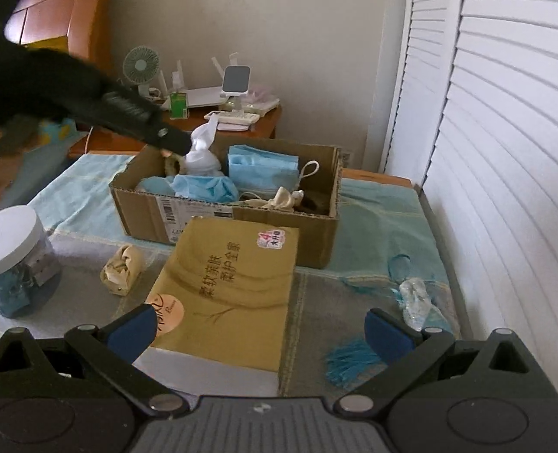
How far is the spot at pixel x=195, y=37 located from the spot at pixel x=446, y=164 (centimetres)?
About 82.4 centimetres apart.

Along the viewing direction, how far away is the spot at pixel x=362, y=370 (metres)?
Estimated at 0.213 metres.

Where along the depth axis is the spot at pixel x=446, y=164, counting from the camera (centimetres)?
The spot at pixel x=446, y=164 sits about 38.7 centimetres away.

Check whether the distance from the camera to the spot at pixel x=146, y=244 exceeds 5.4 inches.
yes

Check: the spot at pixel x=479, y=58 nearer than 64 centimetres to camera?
yes

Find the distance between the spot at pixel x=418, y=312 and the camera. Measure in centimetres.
22.8 centimetres.

